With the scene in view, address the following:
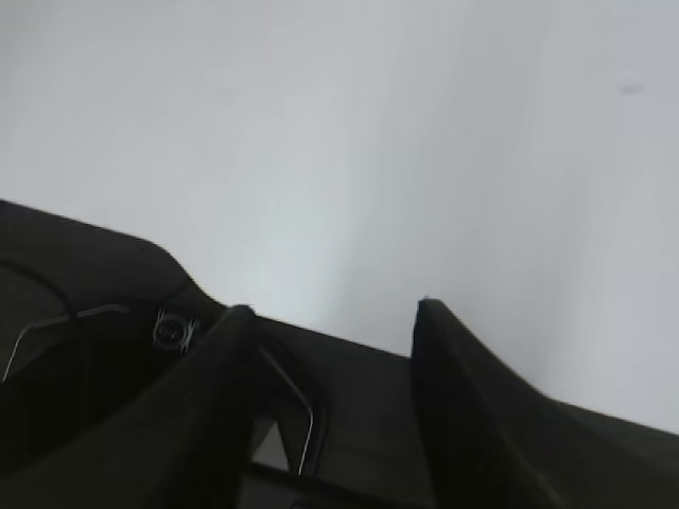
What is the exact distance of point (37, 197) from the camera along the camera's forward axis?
0.320 meters

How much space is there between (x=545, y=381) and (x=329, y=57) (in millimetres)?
224

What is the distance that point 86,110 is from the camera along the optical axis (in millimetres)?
323

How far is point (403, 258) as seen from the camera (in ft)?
0.989

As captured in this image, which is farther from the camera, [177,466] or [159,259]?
[159,259]

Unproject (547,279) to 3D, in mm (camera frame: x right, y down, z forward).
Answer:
(116, 25, 295)

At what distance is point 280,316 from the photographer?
303 millimetres

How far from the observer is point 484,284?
0.974ft

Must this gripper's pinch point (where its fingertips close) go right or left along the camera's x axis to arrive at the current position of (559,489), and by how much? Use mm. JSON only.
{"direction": "right", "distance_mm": 25}

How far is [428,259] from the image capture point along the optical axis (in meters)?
0.300

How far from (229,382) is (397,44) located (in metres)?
0.266

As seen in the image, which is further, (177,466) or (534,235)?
(534,235)

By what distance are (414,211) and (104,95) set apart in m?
0.202

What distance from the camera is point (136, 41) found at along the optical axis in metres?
0.324

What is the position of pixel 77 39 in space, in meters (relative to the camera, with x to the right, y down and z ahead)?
(-0.164, -0.122, 0.326)

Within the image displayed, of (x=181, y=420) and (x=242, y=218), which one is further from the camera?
(x=242, y=218)

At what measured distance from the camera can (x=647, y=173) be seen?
0.971 feet

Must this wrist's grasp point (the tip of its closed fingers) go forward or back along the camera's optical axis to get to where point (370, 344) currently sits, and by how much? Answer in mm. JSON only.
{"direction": "forward", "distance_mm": 177}

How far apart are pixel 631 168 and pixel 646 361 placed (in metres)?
0.107

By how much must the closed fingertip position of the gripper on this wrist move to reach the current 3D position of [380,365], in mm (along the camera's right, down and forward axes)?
(23, 49, 175)

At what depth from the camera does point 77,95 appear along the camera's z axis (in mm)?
324

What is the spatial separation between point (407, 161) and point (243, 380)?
0.224 metres

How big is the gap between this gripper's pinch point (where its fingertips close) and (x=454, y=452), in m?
0.040

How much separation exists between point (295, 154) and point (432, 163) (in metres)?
0.081

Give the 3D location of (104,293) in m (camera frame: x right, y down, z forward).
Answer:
(-0.143, 0.035, 0.316)
